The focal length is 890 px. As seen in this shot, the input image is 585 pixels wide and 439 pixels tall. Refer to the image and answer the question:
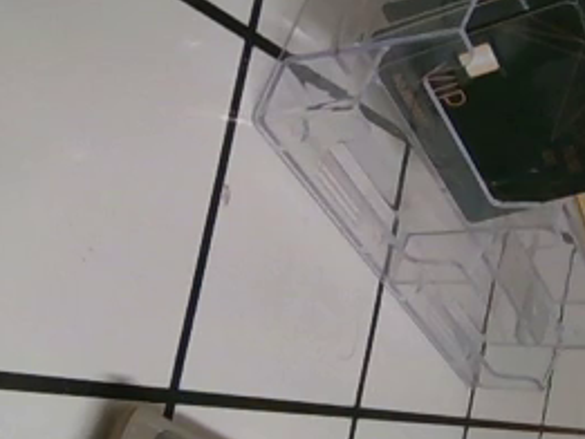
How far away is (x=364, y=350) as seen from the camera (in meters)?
0.314

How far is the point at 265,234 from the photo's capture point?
25.9cm

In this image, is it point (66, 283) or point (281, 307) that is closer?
point (66, 283)

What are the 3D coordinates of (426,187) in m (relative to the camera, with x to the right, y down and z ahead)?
(0.049, -0.012, 0.335)

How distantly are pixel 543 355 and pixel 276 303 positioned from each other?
24.3cm

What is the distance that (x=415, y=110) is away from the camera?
0.264m

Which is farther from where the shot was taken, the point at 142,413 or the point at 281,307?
the point at 281,307

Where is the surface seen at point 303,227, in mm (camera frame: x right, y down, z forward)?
(3, 2, 275)

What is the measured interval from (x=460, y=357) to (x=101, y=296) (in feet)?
0.683

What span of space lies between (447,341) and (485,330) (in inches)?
1.54

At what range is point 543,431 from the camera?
1.578 ft

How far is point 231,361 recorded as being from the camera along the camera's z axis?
25.2 cm

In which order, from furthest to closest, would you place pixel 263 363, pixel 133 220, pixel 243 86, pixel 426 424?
pixel 426 424
pixel 263 363
pixel 243 86
pixel 133 220

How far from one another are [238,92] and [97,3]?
5.5cm

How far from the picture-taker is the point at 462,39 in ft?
0.792

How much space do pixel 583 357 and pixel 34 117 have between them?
1.369 feet

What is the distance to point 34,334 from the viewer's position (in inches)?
7.55

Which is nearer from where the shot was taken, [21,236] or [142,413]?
[21,236]

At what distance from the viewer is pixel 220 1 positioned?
0.763 feet

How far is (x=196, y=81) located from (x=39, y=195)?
58 mm

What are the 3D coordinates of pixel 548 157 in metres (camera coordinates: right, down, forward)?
(0.078, -0.019, 0.282)

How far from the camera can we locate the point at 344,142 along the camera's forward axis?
0.933 ft

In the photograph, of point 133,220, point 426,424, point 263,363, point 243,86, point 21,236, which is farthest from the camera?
point 426,424
